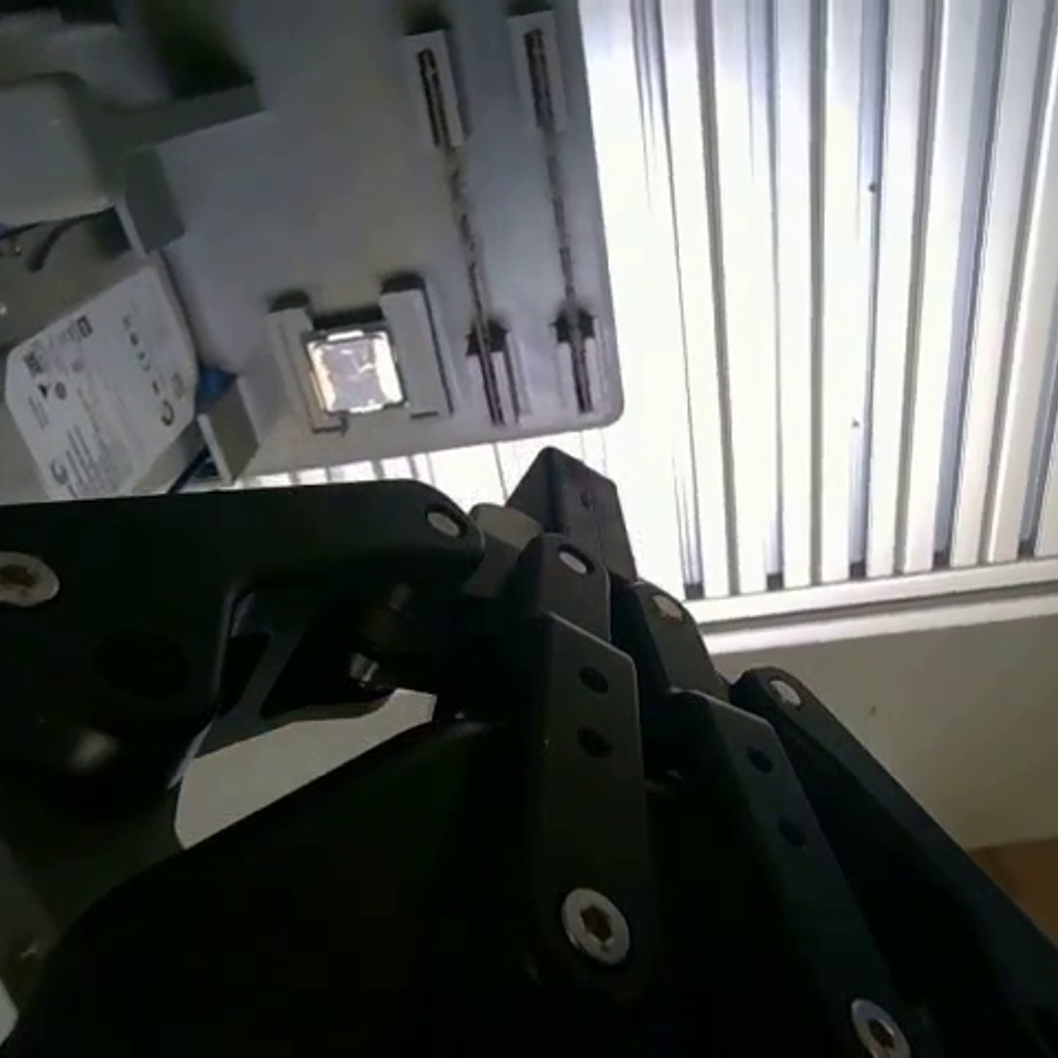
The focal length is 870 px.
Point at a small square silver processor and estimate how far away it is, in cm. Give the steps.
Position in the image: (353, 362)
Opposite edges: (344, 332), (365, 413)
Apparent size = √((365 − 344)² + (413 − 332)²) = 84 px
Actual size ≈ 3.4 cm
Distance from the camera = focal length × actual size ÷ apparent size = 870 × 3.4 ÷ 84 = 35.2 cm
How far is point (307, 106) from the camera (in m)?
0.309
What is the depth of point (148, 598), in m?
0.077
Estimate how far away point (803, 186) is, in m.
0.329
